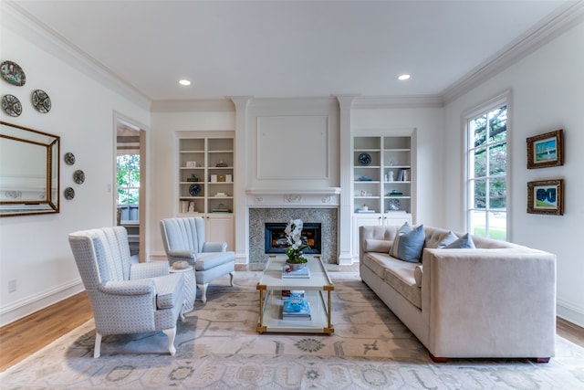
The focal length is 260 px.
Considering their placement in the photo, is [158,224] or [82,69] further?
[158,224]

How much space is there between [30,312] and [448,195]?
19.3 ft

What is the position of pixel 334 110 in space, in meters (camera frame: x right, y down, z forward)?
(0.78, -1.55, 4.79)

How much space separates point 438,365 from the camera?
1.84m

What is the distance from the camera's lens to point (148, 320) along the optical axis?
1939 mm

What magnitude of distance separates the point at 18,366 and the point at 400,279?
296cm

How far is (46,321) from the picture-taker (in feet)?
8.26

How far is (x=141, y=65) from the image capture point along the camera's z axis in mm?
3521

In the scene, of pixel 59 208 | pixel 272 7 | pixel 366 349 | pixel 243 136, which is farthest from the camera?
pixel 243 136

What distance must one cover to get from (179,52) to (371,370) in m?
3.79

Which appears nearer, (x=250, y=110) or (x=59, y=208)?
(x=59, y=208)

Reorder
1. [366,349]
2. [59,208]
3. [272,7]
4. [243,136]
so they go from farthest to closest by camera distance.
[243,136], [59,208], [272,7], [366,349]

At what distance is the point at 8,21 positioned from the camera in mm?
2455

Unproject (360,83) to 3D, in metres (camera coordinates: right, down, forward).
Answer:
(1.08, -1.75, 4.12)

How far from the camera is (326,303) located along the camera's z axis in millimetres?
2850

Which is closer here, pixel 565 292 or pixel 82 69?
pixel 565 292

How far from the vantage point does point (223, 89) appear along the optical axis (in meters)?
4.33

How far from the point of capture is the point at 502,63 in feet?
10.9

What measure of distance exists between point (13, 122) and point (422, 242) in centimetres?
438

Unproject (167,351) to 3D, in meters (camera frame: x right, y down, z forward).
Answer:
(-0.95, 1.19, 2.00)

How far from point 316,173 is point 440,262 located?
3184 millimetres

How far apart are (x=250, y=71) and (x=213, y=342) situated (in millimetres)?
3339

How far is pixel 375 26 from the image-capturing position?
8.92 feet
